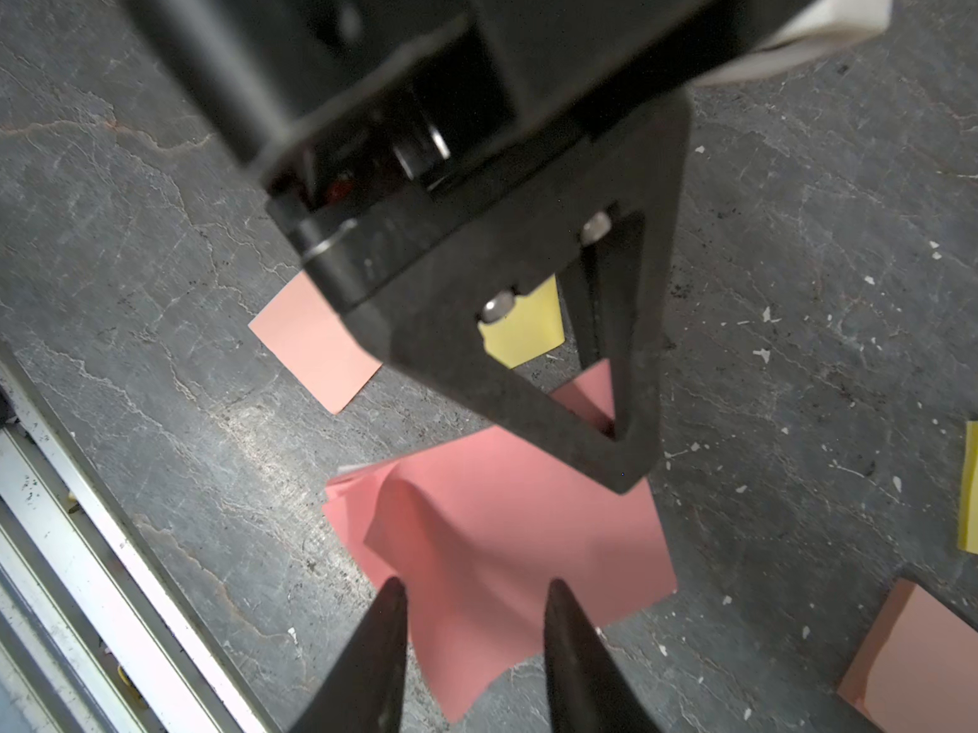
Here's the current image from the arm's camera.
<question>Which way is the pink page near (299, 329) from the gripper, left or right?</question>
<answer>left</answer>
<question>How far forward of the tool tip is the pink page near (299, 329), along the tool axis? (in cm) Digits only.</question>
<answer>17.1</answer>
